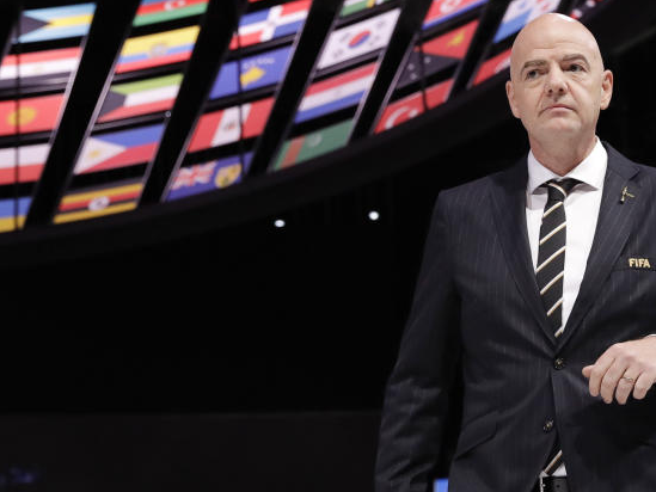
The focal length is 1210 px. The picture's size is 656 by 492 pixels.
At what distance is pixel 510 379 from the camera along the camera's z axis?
5.46ft

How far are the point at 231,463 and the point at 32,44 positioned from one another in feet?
13.5

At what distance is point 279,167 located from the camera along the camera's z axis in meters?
7.93

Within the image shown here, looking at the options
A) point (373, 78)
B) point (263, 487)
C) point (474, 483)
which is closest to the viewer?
point (474, 483)

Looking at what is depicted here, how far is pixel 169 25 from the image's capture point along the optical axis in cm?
889

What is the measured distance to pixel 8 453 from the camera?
6.36 m

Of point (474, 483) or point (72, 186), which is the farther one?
point (72, 186)

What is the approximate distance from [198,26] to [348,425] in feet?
12.1

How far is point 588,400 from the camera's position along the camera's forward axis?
160 cm

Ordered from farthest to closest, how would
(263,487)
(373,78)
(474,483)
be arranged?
(373,78) → (263,487) → (474,483)

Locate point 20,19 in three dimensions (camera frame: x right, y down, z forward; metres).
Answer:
(-2.32, -1.71, 9.17)

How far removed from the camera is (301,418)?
6390mm

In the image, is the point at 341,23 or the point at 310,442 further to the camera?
the point at 341,23

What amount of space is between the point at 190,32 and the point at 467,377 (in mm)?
7321

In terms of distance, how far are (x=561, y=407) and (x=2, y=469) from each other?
206 inches

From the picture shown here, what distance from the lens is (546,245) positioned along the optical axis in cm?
170

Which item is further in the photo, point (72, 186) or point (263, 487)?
point (72, 186)

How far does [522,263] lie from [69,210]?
6.95 metres

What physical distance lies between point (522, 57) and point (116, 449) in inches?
197

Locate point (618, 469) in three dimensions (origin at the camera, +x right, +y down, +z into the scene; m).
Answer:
(0.38, 0.29, 1.58)

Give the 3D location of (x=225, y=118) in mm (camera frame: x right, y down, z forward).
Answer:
(-703, -872, 8272)

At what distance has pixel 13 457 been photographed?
20.9 ft

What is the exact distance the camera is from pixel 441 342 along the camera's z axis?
5.86 ft
